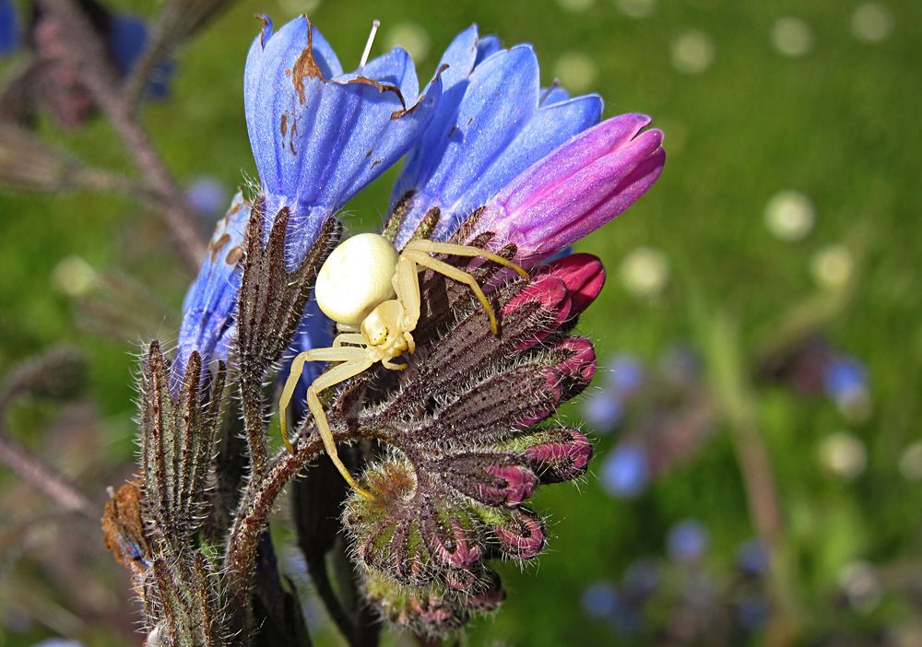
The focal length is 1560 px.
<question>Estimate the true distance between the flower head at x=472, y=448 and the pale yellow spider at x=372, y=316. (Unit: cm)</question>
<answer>The direct distance between the flower head at x=472, y=448 and the pale yellow spider at x=372, y=316 works out to 1.2 centimeters.</answer>
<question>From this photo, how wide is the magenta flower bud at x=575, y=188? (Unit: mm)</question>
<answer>The magenta flower bud at x=575, y=188 measures 6 millimeters across.</answer>
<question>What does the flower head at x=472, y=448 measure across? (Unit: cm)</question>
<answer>A gripper closing on the flower head at x=472, y=448 needs an opening of about 1.6 centimeters.</answer>
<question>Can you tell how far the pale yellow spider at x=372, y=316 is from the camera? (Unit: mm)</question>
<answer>The pale yellow spider at x=372, y=316 sits 114 millimeters from the camera.</answer>
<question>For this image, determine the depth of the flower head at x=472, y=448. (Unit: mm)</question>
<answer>The camera sees the flower head at x=472, y=448 at a depth of 116 millimeters.</answer>
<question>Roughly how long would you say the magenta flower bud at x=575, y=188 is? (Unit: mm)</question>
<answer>Measured end to end, the magenta flower bud at x=575, y=188 is approximately 14 millimeters.</answer>
